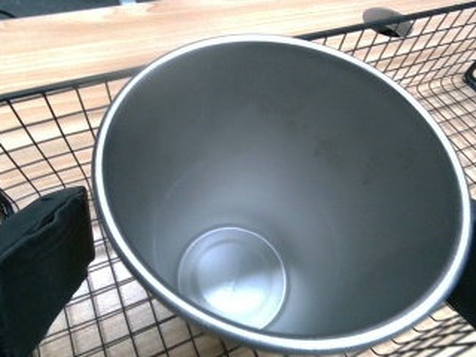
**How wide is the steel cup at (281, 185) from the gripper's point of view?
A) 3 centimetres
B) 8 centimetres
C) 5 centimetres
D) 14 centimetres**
B)

